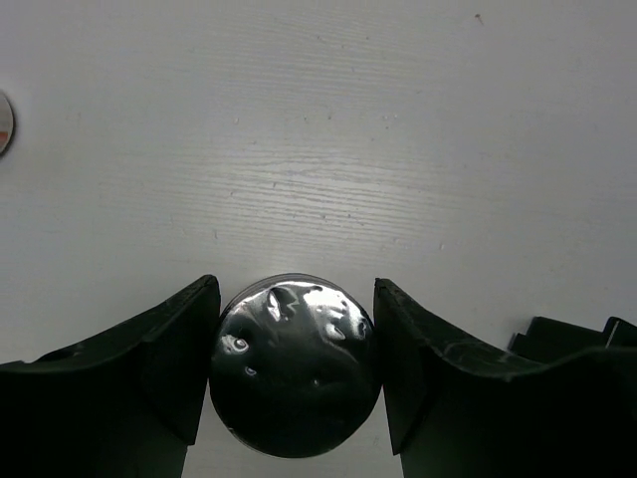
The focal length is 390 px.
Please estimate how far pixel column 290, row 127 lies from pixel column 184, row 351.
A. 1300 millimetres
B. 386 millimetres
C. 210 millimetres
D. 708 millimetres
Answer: C. 210 millimetres
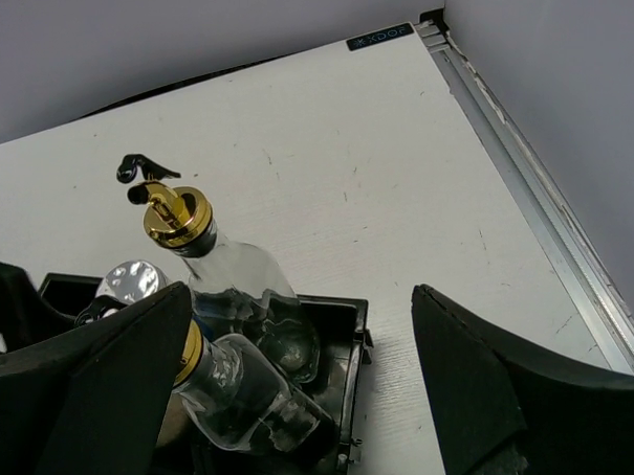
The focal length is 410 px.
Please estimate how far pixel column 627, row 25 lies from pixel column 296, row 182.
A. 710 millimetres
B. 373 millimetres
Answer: B. 373 millimetres
